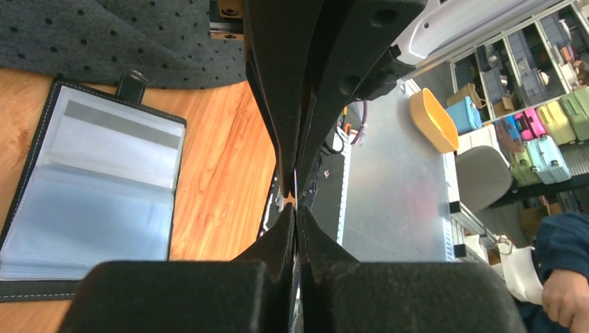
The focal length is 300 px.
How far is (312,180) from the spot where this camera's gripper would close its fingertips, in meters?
0.252

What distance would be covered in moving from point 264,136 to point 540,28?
510.7 cm

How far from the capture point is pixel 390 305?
1.24 inches

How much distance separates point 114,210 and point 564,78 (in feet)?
16.062

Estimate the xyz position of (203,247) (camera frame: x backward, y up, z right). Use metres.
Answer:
(-0.274, -0.071, -0.088)

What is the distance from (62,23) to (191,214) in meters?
0.179

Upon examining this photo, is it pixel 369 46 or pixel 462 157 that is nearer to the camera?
pixel 369 46

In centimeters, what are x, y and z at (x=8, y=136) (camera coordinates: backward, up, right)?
(-20.1, 2.3, -19.7)

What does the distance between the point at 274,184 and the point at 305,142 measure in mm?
222

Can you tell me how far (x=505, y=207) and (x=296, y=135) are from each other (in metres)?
5.100

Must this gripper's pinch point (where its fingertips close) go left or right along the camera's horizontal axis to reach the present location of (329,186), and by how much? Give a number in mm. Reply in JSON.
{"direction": "right", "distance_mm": 42}

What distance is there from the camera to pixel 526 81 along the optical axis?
3809 mm

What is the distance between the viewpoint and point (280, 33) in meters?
0.090

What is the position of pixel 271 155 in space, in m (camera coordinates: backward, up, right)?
(-0.367, 0.017, -0.034)

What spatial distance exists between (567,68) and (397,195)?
14.902 feet

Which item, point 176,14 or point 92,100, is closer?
point 92,100

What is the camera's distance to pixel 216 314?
31mm

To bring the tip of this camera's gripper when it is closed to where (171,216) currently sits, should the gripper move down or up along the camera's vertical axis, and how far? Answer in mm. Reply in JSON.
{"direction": "down", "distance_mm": 21}

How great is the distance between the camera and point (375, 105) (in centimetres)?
60.2

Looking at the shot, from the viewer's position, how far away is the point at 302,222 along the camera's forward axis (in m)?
0.114

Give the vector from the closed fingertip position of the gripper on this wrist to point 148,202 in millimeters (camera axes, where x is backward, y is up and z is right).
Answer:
(-93, -9, -122)

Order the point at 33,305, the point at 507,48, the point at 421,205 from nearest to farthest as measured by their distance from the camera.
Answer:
1. the point at 33,305
2. the point at 421,205
3. the point at 507,48

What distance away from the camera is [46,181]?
199 millimetres

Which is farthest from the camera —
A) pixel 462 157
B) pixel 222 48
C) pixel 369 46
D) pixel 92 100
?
pixel 462 157

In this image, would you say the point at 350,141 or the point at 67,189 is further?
the point at 350,141

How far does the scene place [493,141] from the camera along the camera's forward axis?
3377mm

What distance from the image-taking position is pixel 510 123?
3614 mm
